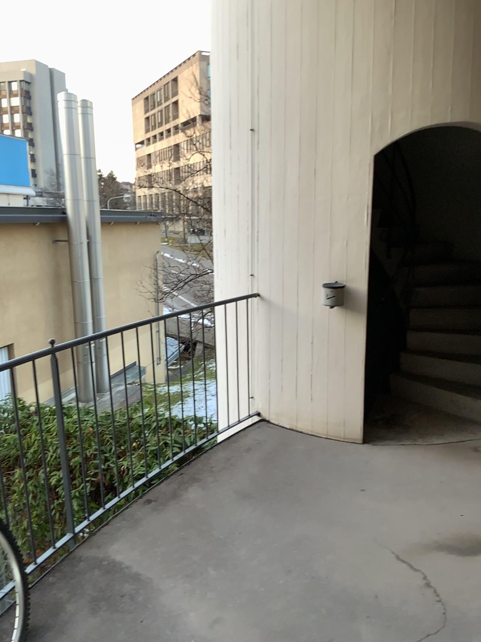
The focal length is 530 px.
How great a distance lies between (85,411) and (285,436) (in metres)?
1.68

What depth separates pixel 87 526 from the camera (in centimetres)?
272

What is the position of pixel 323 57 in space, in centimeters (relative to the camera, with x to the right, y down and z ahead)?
(55, -168, 348)

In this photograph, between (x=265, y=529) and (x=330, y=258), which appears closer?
(x=265, y=529)

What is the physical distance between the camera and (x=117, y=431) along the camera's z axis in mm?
2992

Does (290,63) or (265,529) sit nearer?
(265,529)

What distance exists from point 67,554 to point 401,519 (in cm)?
171

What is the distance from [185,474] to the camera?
10.9ft

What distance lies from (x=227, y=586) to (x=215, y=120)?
3508 millimetres

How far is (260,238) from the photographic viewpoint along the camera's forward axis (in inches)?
157

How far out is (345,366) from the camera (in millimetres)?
3760

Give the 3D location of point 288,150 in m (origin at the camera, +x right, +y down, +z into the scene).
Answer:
(0.34, -1.14, 3.71)

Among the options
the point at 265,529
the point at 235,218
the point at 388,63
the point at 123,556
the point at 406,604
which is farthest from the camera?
the point at 235,218

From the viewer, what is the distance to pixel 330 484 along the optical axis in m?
3.21

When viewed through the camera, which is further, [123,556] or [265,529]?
[265,529]

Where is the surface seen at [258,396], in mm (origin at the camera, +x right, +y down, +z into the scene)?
(148, 656, 4234)

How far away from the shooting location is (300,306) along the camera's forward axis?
3.86m

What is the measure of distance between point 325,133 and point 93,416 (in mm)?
2331

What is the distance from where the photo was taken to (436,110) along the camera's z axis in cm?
337

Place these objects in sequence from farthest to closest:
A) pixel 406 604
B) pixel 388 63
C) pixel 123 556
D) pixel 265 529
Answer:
pixel 388 63
pixel 265 529
pixel 123 556
pixel 406 604

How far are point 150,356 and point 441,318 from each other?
286 cm

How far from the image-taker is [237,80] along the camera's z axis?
400cm

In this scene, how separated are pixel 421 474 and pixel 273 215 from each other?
2.01 metres
